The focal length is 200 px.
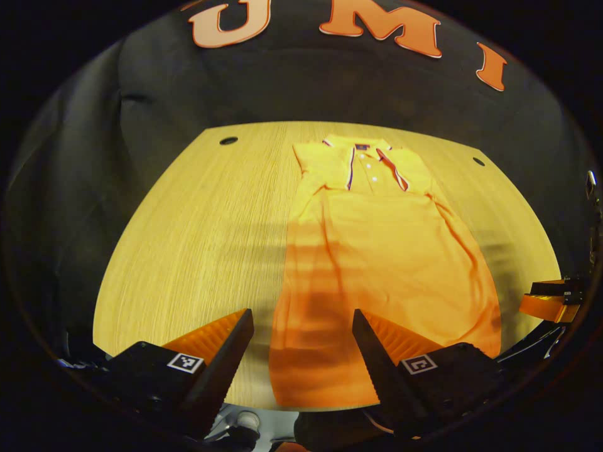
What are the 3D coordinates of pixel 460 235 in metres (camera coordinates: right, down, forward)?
(0.274, 0.017, 0.266)

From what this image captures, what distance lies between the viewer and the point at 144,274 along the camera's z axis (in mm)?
244

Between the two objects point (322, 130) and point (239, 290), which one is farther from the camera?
point (322, 130)

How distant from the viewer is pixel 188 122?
0.55 m

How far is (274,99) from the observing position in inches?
20.76

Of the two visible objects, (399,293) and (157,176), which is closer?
(399,293)

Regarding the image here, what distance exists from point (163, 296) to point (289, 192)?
0.949ft

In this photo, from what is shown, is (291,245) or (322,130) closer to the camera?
(291,245)

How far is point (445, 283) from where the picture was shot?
0.22 metres

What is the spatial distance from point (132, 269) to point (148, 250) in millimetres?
51

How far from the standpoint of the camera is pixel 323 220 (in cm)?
30.5

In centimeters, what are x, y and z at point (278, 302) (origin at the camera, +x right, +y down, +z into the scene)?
(-2.8, 10.5, 22.4)

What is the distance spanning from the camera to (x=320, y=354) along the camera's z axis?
17.7 centimetres

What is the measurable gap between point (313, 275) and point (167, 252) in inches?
9.32

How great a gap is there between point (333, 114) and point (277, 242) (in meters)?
0.55

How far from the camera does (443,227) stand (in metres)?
0.28

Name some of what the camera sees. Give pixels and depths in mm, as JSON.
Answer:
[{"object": "shirt", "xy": [384, 251], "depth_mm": 262}, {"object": "table", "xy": [196, 239], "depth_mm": 291}]

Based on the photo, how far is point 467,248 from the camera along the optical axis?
24.7 cm
